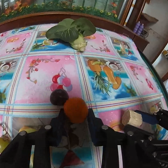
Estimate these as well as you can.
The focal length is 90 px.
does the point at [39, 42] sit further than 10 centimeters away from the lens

Yep.

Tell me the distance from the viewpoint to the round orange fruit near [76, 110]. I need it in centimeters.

10 centimeters.

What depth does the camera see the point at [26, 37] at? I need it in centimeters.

22 centimeters.

